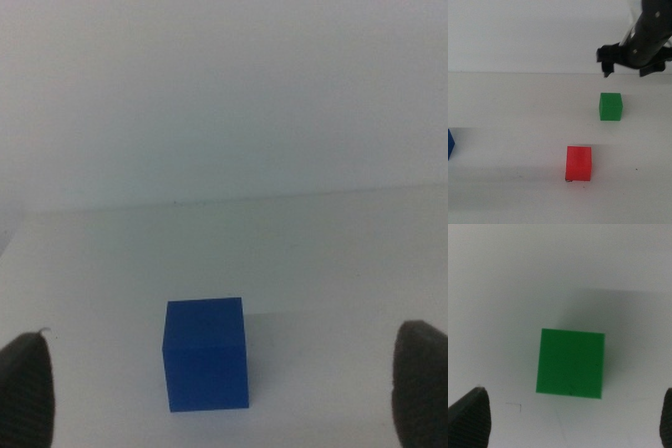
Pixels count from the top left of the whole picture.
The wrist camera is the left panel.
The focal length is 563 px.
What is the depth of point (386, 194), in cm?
61.7
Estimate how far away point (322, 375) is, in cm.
37.8
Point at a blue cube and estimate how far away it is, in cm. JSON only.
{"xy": [207, 355], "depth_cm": 33.7}
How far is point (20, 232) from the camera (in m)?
0.607
